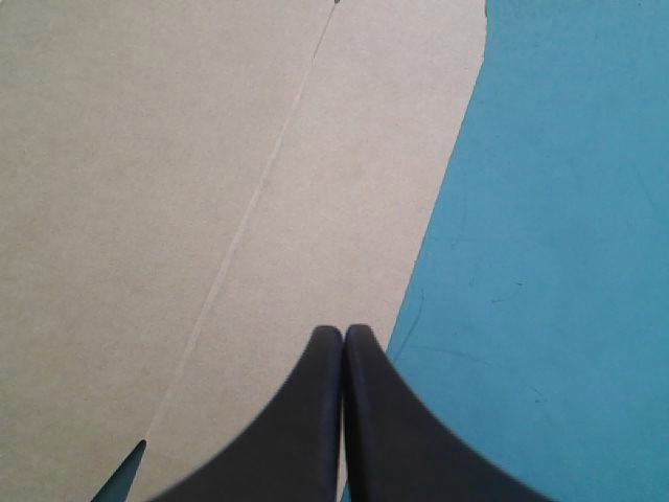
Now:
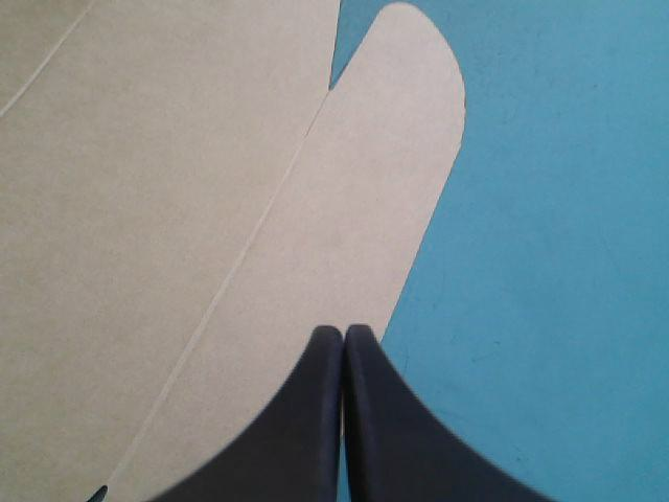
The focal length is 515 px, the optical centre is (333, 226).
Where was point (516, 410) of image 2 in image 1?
[536, 353]
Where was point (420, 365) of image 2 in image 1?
[437, 307]
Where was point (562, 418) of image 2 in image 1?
[584, 362]
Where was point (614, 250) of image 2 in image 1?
[649, 186]
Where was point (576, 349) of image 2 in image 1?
[602, 291]
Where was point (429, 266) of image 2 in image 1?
[448, 204]
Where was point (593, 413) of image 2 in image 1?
[616, 356]
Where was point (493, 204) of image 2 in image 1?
[521, 137]
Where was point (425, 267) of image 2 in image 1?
[445, 205]
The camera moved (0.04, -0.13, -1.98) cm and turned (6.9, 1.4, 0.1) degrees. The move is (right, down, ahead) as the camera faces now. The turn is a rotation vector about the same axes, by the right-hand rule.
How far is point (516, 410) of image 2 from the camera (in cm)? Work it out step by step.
In image 1: (536, 353)
Lens distortion: small
With the camera's turn undone = (536, 353) rotated by (-6.9, -1.4, -0.1) degrees = (529, 419)
Parallax in x = 529 - 516 = 13 px
Pixels from centre = 529 - 333 = 196 px
Depth = (focal length * move right - pixels from centre * move ahead) / parallax = (515 * 0.04 - 196 * (-1.98)) / 13 = (20.6 - (-388.08)) / 13 = 408.68 / 13 = 31.4 cm
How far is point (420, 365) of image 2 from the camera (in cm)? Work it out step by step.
In image 1: (437, 307)
Lens distortion: small
With the camera's turn undone = (437, 307) rotated by (-6.9, -1.4, -0.1) degrees = (427, 371)
Parallax in x = 427 - 420 = 7 px, too small to triangulate
Depth ≈ 31.0 cm
